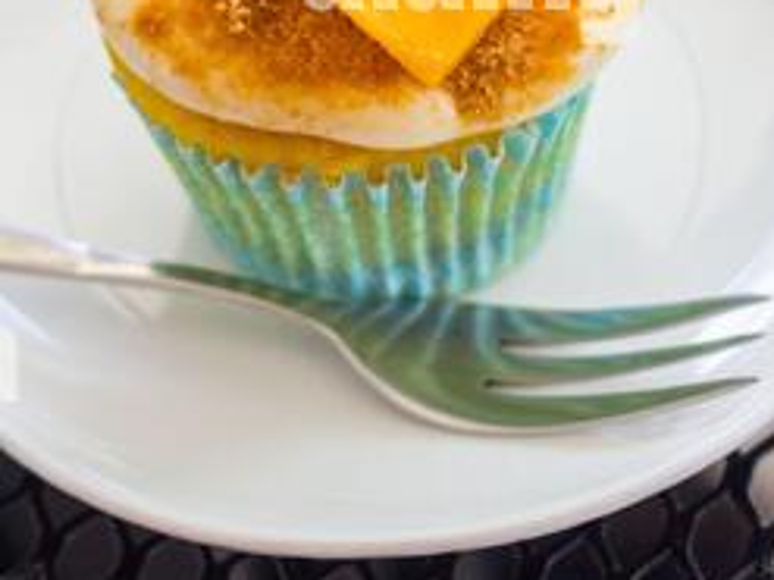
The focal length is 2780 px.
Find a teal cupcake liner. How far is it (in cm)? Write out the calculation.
Pixel: (387, 214)
Edges: (208, 227), (559, 199)
Size in the image = √((559 − 208)² + (227 − 199)²) = 352 px
Physical size ≈ 4.8 cm
Distance from the camera = focal length × physical size / size in the image = 2780 × 4.8 / 352 = 37.9 cm
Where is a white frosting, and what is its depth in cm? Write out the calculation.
Pixel: (349, 105)
Edges: (130, 67), (637, 4)
Size in the image = √((637 − 130)² + (67 − 4)²) = 511 px
Physical size ≈ 6.7 cm
Distance from the camera = focal length × physical size / size in the image = 2780 × 6.7 / 511 = 36.5 cm
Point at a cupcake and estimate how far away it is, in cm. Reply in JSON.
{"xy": [374, 17], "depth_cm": 35.7}
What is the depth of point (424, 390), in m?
0.366
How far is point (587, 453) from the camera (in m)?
0.355
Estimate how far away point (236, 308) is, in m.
0.382
